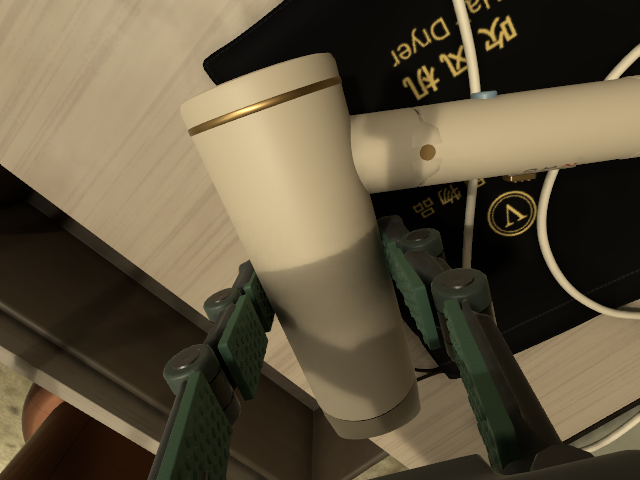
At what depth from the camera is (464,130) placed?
141mm

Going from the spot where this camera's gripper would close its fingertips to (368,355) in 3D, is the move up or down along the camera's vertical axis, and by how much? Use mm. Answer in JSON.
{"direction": "down", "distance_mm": 32}

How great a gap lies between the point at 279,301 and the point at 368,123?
0.262 feet

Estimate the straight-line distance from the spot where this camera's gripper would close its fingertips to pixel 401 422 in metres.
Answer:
0.08

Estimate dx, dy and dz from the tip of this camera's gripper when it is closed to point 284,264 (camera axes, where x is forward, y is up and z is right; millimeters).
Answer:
(-28, 8, -16)

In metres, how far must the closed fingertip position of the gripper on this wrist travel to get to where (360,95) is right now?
0.12

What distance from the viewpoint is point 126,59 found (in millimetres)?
224

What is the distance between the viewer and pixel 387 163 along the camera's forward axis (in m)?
0.14

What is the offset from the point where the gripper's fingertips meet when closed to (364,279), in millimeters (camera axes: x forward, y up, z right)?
(-21, 1, 15)

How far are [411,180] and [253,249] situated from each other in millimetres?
69

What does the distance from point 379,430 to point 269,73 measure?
161 mm

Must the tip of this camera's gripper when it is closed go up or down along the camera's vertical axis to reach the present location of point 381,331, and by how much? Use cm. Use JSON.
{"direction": "down", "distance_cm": 2.2}

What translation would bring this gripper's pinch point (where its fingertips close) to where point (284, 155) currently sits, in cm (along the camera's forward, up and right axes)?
(-4.5, 4.5, -1.5)

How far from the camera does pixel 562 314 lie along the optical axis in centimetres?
27.9

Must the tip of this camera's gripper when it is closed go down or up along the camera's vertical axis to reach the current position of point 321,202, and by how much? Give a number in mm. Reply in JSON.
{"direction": "up", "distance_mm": 30}

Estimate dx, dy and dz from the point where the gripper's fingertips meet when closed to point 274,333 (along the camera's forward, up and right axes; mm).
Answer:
(131, -59, -40)

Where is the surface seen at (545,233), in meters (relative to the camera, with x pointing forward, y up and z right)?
(0.255, 0.004, 0.156)

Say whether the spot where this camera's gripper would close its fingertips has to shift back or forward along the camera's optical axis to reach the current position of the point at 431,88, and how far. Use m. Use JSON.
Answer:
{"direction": "forward", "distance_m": 0.057}

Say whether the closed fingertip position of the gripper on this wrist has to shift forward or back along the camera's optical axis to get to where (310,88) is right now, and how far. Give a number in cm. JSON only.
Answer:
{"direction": "back", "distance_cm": 4.7}

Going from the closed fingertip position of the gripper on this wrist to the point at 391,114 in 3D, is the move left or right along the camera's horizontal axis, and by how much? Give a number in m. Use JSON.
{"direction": "right", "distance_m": 0.025}
